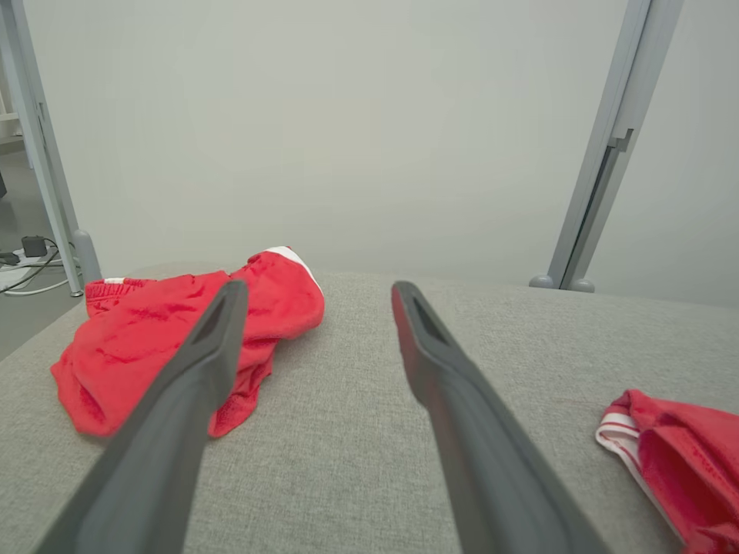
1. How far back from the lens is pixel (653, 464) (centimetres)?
19.5 centimetres
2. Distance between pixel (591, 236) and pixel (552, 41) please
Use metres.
0.322 metres
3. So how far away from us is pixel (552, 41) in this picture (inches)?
21.5 inches
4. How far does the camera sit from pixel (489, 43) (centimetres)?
55.3 centimetres
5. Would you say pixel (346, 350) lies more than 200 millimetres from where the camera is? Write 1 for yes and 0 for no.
1
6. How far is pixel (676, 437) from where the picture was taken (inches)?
7.6 inches
